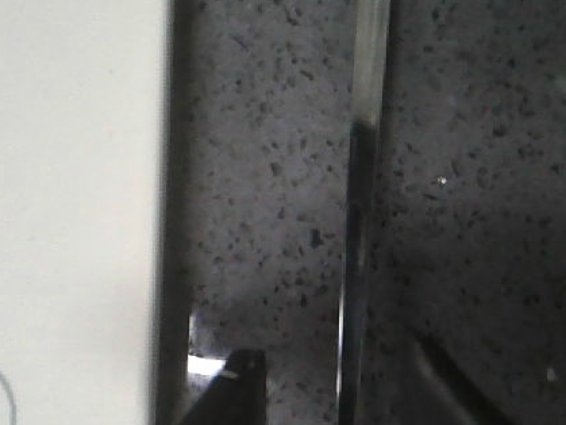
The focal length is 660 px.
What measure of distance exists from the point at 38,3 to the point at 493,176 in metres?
0.124

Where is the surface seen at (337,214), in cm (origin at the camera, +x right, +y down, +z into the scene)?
(1.4, 0.1, 16.8)

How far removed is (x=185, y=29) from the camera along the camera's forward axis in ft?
0.567

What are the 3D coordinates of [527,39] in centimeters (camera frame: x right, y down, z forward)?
(6.0, -4.2, 16.1)

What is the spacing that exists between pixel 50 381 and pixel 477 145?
0.124m

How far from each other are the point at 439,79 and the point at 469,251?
43 mm

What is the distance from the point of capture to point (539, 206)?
161 millimetres

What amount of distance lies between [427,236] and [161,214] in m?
0.067

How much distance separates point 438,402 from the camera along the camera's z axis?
0.090 meters

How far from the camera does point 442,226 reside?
0.164m

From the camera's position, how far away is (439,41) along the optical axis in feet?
0.539

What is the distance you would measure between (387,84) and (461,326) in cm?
6.3

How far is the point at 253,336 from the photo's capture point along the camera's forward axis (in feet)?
0.559

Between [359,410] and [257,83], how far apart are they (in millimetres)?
87

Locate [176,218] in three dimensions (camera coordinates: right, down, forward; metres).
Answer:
(-0.027, 0.002, 0.173)

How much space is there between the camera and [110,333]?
0.174 m

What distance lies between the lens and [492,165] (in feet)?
0.533

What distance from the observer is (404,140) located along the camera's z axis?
0.542 ft
